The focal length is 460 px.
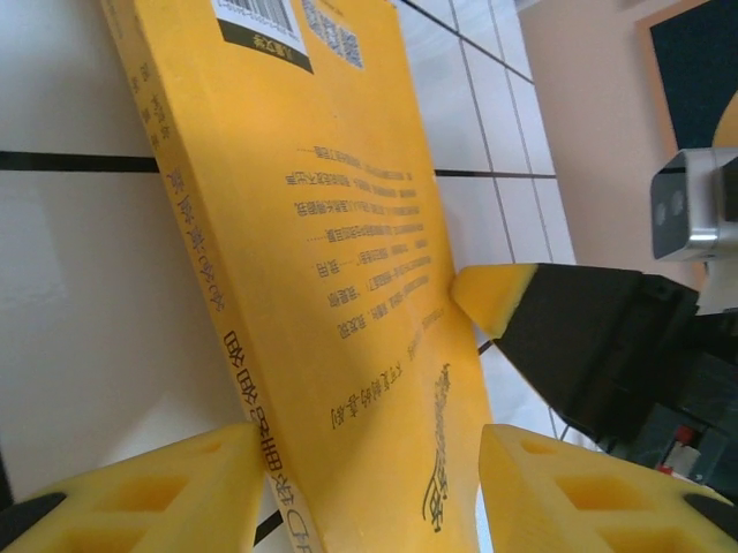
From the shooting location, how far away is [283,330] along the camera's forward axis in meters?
0.095

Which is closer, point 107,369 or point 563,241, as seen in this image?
point 107,369

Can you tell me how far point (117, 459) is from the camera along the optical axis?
0.319 feet

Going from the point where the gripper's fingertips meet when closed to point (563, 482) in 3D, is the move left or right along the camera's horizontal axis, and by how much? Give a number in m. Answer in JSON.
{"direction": "right", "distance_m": 0.029}

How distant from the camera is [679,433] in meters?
0.141

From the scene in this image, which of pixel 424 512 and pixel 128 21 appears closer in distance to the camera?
pixel 128 21

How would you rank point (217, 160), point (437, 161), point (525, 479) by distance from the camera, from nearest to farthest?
1. point (525, 479)
2. point (217, 160)
3. point (437, 161)

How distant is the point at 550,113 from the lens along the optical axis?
1.672ft

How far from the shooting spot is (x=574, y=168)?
507 mm

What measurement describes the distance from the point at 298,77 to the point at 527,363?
126 millimetres

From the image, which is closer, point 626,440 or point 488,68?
point 626,440

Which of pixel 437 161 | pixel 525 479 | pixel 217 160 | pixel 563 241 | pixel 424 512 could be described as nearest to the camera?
pixel 525 479

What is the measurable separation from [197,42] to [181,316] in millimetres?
63

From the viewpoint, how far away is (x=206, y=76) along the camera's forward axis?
0.091 m

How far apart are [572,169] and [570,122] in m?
0.052

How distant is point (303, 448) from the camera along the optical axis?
0.093 m

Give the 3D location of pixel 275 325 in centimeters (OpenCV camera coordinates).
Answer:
(-1.9, 0.9, 9.3)

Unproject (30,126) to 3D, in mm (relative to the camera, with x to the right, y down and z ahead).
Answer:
(-71, -32, 95)

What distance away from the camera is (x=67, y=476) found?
89 millimetres

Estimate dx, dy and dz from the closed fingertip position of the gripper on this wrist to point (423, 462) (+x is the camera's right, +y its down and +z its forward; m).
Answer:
(0.015, 0.020, 0.040)

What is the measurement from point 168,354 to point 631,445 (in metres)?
0.141

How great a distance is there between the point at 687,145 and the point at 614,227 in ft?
0.339

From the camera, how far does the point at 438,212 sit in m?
0.214

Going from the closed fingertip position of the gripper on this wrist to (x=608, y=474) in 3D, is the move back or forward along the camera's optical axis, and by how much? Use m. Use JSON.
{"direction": "back", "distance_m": 0.023}

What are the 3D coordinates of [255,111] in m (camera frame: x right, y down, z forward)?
(-0.025, -0.037, 0.100)

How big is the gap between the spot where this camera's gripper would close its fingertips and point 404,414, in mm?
36

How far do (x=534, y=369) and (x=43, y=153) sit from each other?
0.162 meters
